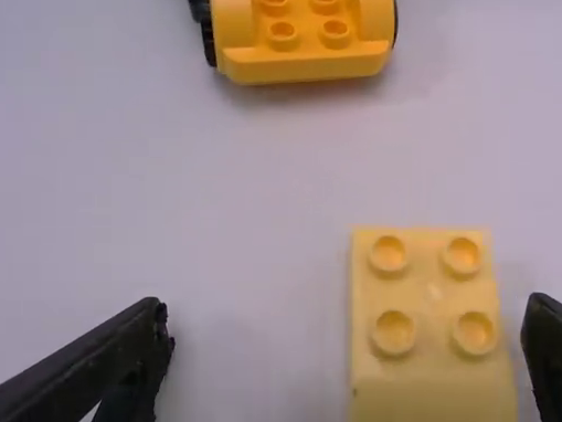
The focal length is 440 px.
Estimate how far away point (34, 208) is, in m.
0.121
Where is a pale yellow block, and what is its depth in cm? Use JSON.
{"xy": [435, 324], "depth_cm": 9.0}
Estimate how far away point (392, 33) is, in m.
0.138
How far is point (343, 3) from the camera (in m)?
0.142
